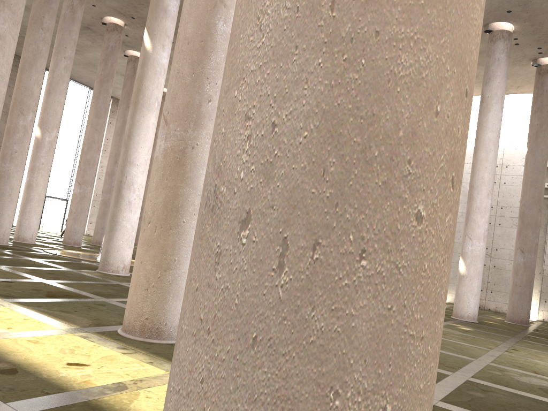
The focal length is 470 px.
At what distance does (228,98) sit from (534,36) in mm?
19547

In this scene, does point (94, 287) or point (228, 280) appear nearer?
point (228, 280)

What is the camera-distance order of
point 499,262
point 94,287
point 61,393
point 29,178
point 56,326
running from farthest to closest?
1. point 499,262
2. point 29,178
3. point 94,287
4. point 56,326
5. point 61,393

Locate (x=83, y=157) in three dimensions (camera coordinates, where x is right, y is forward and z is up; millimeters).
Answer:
(-8486, 21169, 2136)

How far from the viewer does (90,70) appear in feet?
98.4

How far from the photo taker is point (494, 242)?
77.8 ft

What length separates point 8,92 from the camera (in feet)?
95.6

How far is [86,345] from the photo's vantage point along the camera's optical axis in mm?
5171

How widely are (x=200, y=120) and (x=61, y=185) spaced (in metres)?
30.2

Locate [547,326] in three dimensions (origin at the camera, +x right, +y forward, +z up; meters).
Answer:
(11.24, 19.48, -4.98)

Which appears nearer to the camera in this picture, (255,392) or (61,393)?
(255,392)

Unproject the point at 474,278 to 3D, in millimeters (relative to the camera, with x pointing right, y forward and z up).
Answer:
(6784, 16063, -2454)

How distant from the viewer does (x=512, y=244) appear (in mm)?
23269

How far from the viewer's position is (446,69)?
4.07ft

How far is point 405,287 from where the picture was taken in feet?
3.85

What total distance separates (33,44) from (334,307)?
714 inches

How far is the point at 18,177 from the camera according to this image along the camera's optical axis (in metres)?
16.1

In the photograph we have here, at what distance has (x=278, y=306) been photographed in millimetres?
1135

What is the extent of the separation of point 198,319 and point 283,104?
0.61 m

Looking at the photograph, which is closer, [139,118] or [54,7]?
[139,118]

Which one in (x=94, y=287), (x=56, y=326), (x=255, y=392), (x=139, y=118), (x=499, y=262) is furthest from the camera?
(x=499, y=262)

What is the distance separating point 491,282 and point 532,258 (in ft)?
18.7

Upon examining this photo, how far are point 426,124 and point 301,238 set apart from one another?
44cm
